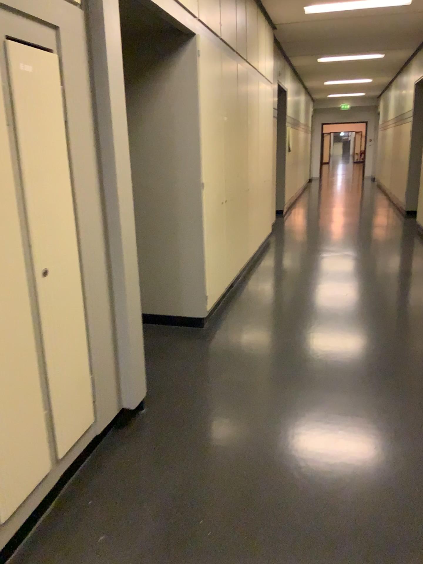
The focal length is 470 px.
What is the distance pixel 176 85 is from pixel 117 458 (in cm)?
247

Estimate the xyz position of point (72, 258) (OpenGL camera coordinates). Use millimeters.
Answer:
(-573, 75, -1945)

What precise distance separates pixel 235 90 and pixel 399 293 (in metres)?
2.50

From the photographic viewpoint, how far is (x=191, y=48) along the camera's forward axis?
10.7ft

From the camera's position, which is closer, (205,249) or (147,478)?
(147,478)

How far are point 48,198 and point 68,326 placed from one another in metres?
0.53

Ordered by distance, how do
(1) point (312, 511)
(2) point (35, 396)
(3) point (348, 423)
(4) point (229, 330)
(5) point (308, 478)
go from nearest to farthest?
(2) point (35, 396) → (1) point (312, 511) → (5) point (308, 478) → (3) point (348, 423) → (4) point (229, 330)

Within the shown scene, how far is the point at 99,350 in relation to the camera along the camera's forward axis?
2.25 m

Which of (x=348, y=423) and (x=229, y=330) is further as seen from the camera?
(x=229, y=330)

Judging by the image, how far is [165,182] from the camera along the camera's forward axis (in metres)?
3.51

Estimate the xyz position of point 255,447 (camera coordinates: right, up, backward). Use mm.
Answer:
(218, -829, -2264)

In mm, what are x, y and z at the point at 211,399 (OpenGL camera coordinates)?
(5, -712, -2711)

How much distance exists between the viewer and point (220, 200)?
4.08m

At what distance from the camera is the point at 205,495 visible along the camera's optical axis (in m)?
1.96

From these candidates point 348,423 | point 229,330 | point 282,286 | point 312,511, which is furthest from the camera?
point 282,286

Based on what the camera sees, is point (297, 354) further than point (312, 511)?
Yes

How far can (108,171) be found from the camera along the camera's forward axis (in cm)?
212

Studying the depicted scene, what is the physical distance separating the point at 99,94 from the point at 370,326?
2.73m

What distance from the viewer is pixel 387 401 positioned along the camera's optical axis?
2646 millimetres

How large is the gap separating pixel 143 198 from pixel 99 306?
158 cm

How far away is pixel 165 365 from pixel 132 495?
1.22 metres

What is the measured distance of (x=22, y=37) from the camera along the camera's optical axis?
1631 millimetres

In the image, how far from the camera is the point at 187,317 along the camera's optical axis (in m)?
3.75
